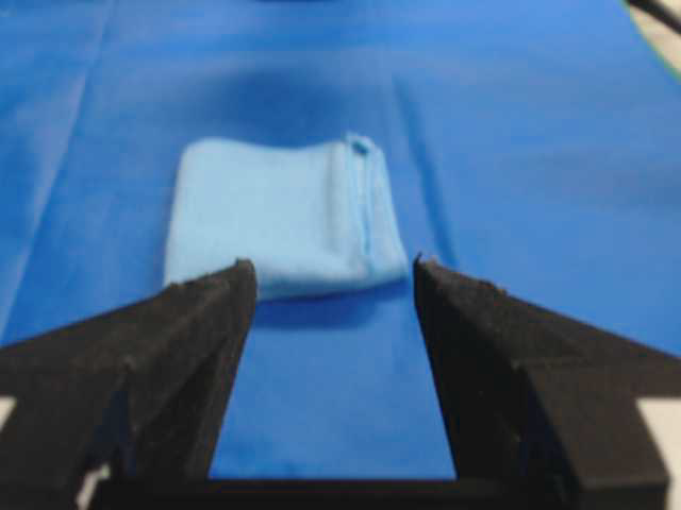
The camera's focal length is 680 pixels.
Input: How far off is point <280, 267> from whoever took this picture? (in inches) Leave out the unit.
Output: 17
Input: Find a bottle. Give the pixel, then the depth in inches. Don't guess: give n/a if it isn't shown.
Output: n/a
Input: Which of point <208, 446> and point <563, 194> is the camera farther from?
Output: point <563, 194>
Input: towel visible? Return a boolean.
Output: true
